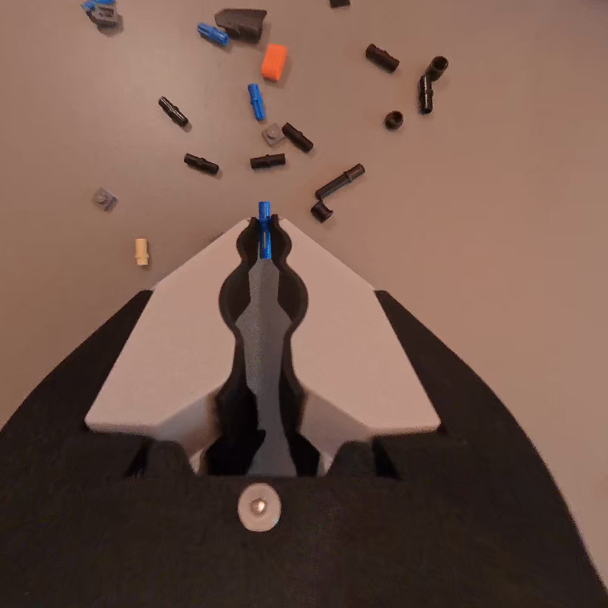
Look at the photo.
As far as I can tell, point (289, 229) is 120 mm from the camera.
Point (550, 214) sits 168 mm from the camera.
Point (168, 357) appears at a camera distance of 75 mm.
The picture puts point (27, 534) at a depth of 47 mm.
Point (318, 70) lies at roughly 160 mm from the camera.
Relative to the camera, point (87, 139) sits at a depth of 157 mm.
The vector from point (168, 357) to point (518, 174) has a length of 168 mm.
The distance between the lens and point (518, 174) is 167 mm.
